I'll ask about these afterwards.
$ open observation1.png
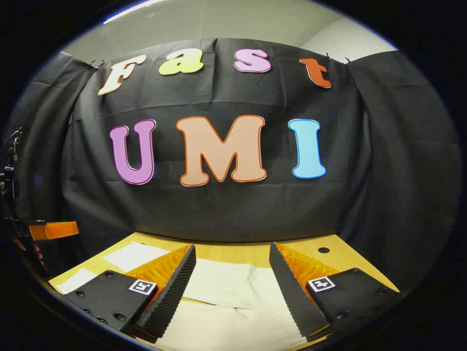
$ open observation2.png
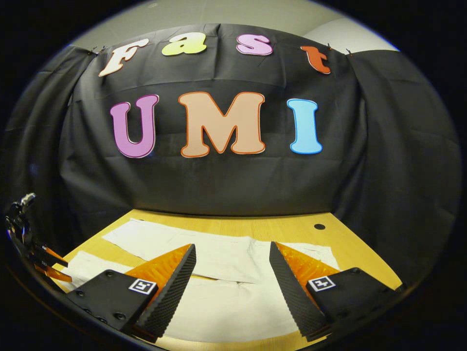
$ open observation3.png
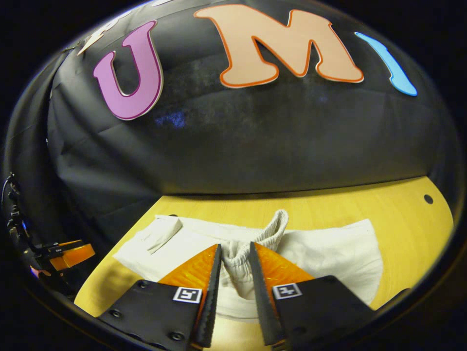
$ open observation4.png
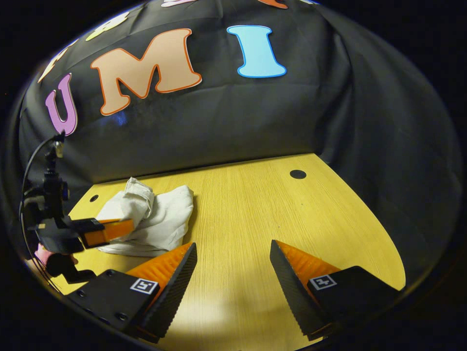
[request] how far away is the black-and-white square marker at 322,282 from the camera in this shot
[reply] 0.061 m.
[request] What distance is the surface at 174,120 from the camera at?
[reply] 0.470 m.
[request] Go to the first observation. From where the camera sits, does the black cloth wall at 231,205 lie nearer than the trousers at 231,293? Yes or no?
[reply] No.
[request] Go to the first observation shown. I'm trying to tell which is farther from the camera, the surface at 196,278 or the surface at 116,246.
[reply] The surface at 116,246.
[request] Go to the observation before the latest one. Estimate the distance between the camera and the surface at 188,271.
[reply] 0.085 m.
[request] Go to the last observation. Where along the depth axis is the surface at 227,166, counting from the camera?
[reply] 0.609 m.
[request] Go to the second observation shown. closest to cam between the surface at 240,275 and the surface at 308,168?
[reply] The surface at 240,275.
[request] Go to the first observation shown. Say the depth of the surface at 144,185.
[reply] 0.575 m.
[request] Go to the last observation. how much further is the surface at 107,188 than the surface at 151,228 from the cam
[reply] 0.254 m.
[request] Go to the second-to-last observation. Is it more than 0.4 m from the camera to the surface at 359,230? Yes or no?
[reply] No.
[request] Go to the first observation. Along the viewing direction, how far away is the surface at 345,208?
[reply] 0.623 m.
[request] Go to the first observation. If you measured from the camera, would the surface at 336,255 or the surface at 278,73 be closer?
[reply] The surface at 336,255.
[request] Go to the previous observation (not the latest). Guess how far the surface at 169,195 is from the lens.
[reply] 0.583 m.
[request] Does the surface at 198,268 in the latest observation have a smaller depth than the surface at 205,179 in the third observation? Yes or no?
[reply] Yes.
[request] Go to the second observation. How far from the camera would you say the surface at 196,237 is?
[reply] 0.505 m.
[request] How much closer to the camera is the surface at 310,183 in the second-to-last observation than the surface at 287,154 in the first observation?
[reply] 0.186 m.
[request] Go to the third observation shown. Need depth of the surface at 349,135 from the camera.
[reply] 0.294 m.
